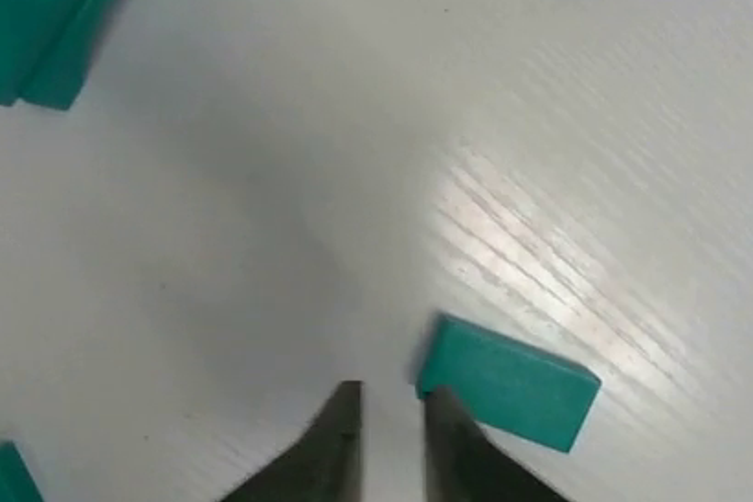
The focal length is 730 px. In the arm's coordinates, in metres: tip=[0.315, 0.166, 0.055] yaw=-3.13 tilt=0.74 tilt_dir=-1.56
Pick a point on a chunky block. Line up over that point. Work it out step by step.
Chunky block: at (19, 4)
Where the gripper would land: (393, 332)
Gap right in the image ≈ -0.089 m
Gap up in the image ≈ 0.086 m
Image right, in the arm's axes = (cos(yaw), sin(yaw)) = (cos(-3.13), sin(-3.13)) = (-1.000, -0.012)
Image up, in the arm's axes = (-sin(yaw), cos(yaw)) = (0.012, -1.000)
Move = gap right × image right + gap up × image up = -0.089 × (-1.000, -0.012) + 0.086 × (0.012, -1.000) = (0.090, -0.085) m
Target = tip + move = (0.315, 0.166) + (0.090, -0.085) = (0.405, 0.081) m
Length of the move = √(0.090² + (-0.085)²) = 0.124 m
Lined up already (within 0.02 m)? 0.124 ≥ 0.02, so no
